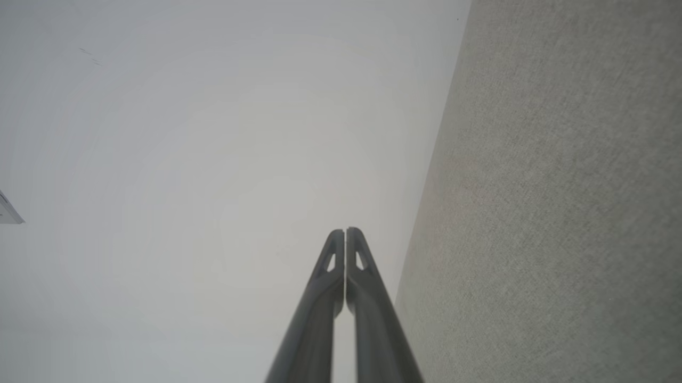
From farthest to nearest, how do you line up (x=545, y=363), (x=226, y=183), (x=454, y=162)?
1. (x=226, y=183)
2. (x=454, y=162)
3. (x=545, y=363)

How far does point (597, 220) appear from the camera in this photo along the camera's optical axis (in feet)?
0.44

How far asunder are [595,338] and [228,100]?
0.52 metres

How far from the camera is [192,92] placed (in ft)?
1.47

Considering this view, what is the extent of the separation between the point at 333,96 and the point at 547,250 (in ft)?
1.32

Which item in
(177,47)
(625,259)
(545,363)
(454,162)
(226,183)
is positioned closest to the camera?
(625,259)

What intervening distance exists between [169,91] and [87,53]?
0.14 metres

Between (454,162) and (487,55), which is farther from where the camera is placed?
(454,162)

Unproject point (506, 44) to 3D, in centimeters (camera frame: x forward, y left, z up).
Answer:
(21.4, -13.9, 12.2)

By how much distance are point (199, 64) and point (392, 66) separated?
32.9 centimetres

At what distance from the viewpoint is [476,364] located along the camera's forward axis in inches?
9.63

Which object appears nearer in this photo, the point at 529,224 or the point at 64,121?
the point at 529,224

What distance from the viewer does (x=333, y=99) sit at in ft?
1.57

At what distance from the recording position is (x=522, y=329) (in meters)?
0.18

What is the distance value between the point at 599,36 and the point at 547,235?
11.7cm

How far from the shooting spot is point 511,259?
0.650 ft

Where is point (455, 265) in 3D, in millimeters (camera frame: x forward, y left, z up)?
(289, -128, -83)

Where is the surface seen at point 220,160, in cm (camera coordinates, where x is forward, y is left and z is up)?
(50.3, 22.9, 5.9)

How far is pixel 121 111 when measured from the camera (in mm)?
451

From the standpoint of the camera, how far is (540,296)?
169mm

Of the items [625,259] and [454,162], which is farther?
[454,162]

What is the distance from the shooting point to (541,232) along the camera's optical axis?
0.17m

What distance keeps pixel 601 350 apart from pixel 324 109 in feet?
1.50
